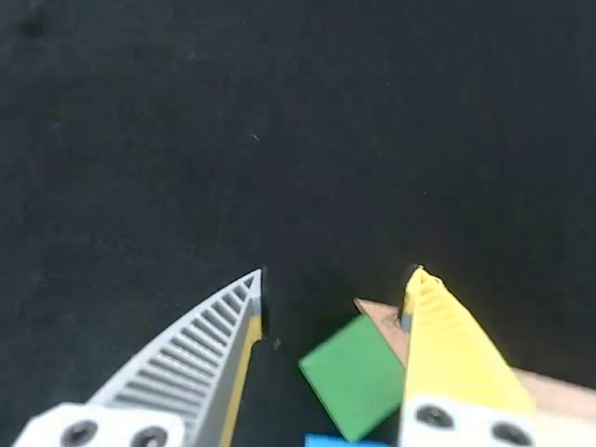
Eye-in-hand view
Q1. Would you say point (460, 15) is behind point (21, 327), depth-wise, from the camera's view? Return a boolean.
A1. true

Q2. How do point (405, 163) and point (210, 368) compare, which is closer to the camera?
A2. point (210, 368)

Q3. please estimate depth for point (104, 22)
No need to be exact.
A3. 20 centimetres

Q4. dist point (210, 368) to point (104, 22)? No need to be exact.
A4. 18 centimetres

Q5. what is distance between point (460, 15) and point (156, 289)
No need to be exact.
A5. 21 centimetres

